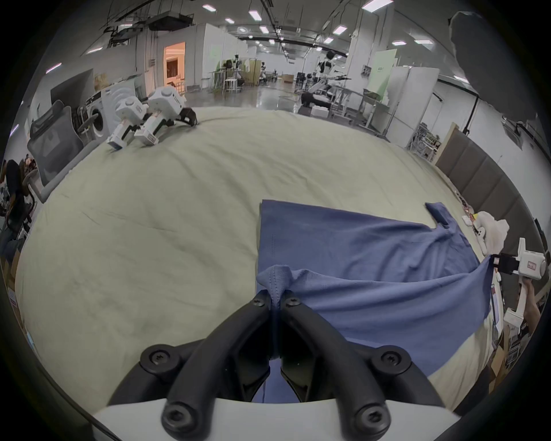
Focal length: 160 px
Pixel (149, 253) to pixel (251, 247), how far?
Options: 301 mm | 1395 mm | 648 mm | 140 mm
140 mm

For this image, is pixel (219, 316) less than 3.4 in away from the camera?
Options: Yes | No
No

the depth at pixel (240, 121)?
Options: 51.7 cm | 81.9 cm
51.7 cm

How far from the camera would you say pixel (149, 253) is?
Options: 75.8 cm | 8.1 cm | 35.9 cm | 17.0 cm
17.0 cm

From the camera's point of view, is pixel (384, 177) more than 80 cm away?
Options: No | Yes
No

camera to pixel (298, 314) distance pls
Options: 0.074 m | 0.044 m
0.074 m

